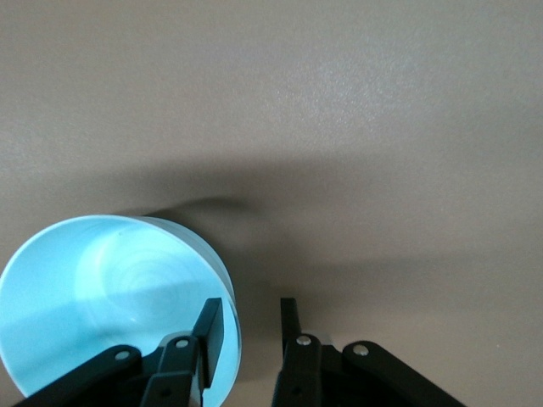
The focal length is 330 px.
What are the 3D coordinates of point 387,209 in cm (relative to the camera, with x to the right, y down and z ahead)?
(6.4, 0.3, 18.3)

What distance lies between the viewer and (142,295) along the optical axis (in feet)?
0.655

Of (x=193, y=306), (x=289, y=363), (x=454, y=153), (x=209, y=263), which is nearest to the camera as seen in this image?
(x=289, y=363)

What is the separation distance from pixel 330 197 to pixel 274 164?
0.119 ft

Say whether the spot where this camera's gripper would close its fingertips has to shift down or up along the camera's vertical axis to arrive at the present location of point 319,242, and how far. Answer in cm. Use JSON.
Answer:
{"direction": "up", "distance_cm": 3.8}

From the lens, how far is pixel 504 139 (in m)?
0.173

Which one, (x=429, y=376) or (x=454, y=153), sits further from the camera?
(x=429, y=376)

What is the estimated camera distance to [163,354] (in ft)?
0.383

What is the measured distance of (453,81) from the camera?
16.9 cm

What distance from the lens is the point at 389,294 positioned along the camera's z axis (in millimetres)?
192

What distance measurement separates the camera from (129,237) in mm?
193

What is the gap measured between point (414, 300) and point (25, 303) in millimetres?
212

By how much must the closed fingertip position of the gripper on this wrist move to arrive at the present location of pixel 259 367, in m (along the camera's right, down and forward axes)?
(0.002, 0.043, 0.043)

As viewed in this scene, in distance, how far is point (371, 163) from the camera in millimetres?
179

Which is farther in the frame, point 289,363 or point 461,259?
point 461,259

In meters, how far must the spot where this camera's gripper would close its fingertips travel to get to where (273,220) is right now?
0.058

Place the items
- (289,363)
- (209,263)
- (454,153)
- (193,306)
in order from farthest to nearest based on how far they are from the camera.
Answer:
(193,306), (454,153), (209,263), (289,363)

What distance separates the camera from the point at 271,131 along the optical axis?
7.04 inches

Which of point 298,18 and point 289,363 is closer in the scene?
point 289,363

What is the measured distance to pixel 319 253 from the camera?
19.0 cm

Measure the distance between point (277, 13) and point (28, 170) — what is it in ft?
0.546

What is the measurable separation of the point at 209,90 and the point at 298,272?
0.114 meters

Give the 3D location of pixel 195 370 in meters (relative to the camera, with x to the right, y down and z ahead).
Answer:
(-0.025, 0.054, 0.106)

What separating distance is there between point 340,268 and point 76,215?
0.522ft

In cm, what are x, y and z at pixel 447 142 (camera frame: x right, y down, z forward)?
(9.3, -3.4, 17.5)

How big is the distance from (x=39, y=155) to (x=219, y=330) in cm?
14.6

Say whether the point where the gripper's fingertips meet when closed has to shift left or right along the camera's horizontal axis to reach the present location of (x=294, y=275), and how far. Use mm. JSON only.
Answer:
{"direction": "right", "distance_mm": 23}
